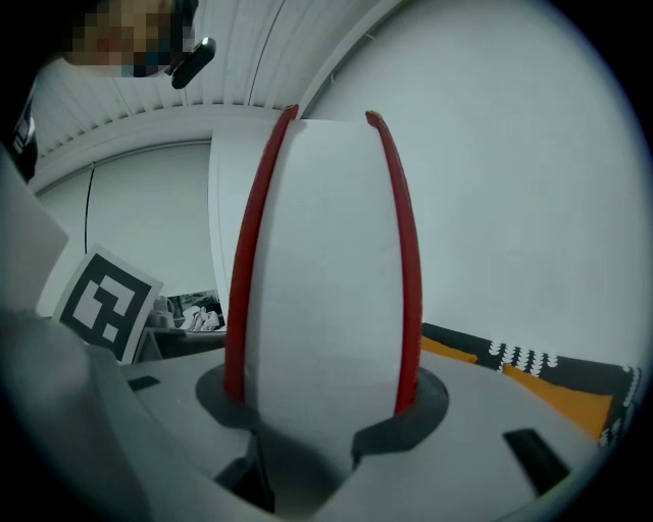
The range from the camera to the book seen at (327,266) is 65 millimeters.
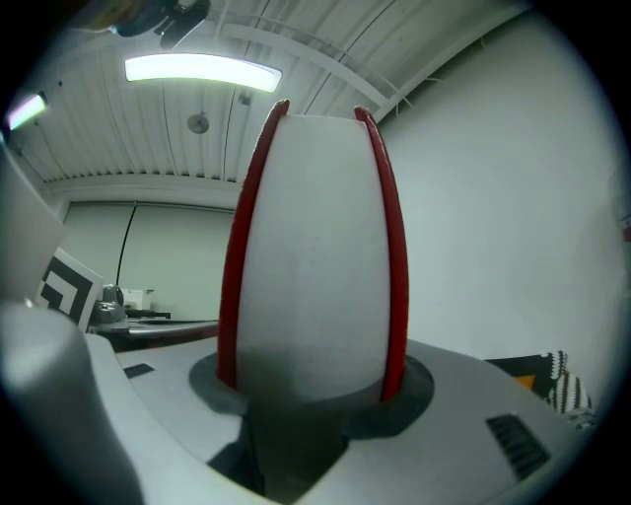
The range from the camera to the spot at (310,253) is 62 millimeters.
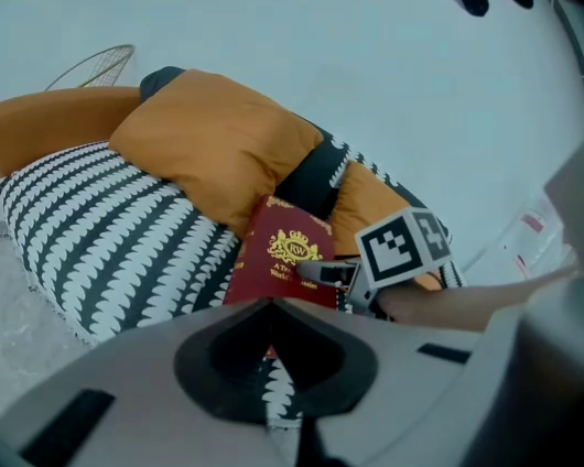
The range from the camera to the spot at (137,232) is 210 millimeters.
